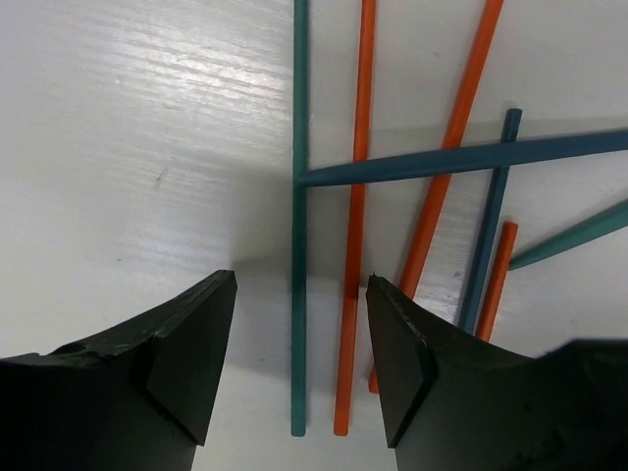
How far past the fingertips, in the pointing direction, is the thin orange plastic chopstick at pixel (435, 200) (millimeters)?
Roughly 17 millimeters ahead of the tips.
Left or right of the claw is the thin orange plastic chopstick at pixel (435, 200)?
That's right.
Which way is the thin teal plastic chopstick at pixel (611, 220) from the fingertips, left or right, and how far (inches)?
Around 4.5 inches right.
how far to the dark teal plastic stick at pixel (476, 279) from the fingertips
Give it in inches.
Approximately 2.7 inches.
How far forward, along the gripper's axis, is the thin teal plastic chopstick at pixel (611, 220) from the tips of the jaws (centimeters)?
About 1.3 centimeters along the axis.
